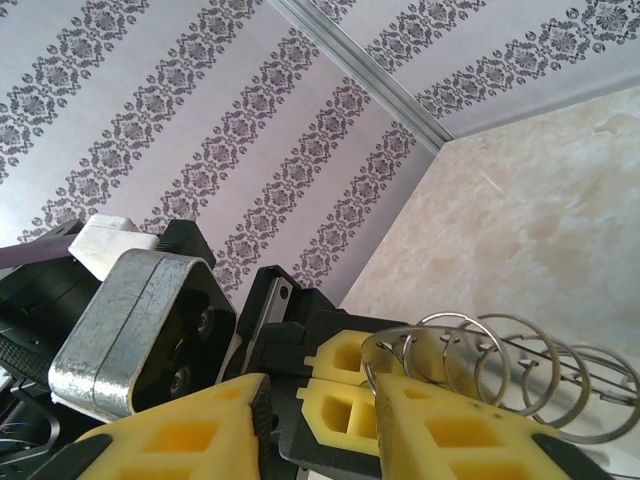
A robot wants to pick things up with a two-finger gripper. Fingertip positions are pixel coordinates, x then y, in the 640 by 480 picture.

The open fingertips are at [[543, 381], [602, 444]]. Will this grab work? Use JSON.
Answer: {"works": false, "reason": "blocked"}

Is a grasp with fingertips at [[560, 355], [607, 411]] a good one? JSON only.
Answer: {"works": true}

